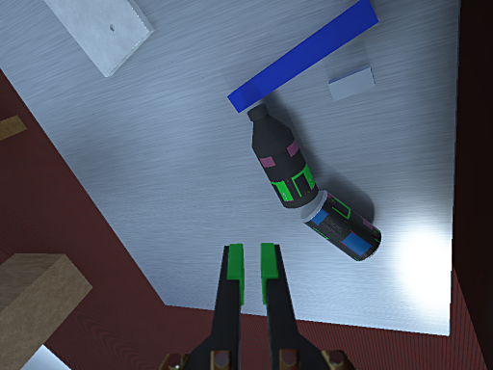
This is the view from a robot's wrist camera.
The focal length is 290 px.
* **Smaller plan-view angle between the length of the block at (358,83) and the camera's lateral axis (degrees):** 28
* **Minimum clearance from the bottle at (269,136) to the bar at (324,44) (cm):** 0.5
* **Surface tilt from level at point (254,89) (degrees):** 0
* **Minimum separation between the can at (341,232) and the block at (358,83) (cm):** 14.6
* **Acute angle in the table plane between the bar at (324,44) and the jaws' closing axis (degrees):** 35
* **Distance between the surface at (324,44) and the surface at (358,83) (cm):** 6.5
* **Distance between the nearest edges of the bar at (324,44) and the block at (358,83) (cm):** 3.2
